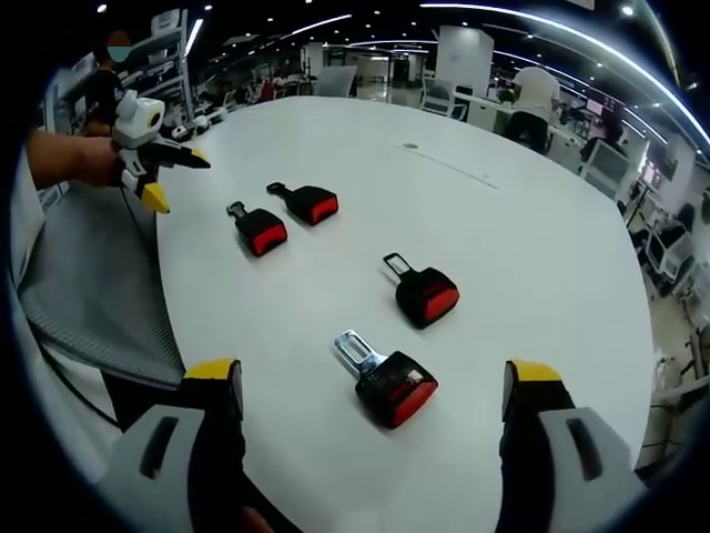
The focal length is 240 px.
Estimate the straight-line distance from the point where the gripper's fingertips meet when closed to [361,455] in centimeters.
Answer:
8.3

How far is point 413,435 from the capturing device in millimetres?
147

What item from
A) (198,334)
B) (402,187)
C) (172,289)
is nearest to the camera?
(198,334)

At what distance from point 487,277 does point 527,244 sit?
0.14 meters

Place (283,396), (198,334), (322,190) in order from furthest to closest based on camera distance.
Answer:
(322,190), (198,334), (283,396)

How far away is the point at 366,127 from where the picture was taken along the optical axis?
662mm

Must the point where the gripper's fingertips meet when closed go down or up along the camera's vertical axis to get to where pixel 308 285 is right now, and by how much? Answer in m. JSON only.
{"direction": "up", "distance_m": 0.040}

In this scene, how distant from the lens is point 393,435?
147mm

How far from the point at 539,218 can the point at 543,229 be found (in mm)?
47

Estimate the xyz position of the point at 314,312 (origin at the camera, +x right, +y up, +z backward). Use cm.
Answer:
(-4.6, -4.7, -22.6)

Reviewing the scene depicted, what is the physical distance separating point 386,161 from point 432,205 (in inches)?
7.40

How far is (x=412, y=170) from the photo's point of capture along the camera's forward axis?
47.4 cm

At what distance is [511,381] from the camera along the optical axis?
78mm

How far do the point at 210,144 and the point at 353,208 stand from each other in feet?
2.31

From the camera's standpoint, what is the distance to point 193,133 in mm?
752

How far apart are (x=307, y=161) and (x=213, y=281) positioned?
0.34 metres

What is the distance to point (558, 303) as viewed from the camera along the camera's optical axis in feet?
0.78

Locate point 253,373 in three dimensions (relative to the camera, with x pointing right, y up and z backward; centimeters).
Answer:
(-9.5, -9.6, -17.6)

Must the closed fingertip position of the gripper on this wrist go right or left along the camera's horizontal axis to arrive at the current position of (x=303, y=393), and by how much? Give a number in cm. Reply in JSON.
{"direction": "left", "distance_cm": 5.2}

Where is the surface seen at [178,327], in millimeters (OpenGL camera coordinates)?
(-204, -68, -196)

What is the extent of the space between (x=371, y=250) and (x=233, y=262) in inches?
6.94

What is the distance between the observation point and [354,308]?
0.23m

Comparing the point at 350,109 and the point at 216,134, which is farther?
the point at 350,109

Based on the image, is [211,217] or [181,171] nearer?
[211,217]

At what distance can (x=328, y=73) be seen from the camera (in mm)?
1368

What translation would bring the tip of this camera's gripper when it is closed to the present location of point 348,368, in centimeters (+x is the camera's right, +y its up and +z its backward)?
(-1.5, -2.6, -6.3)

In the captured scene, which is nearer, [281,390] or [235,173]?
[281,390]
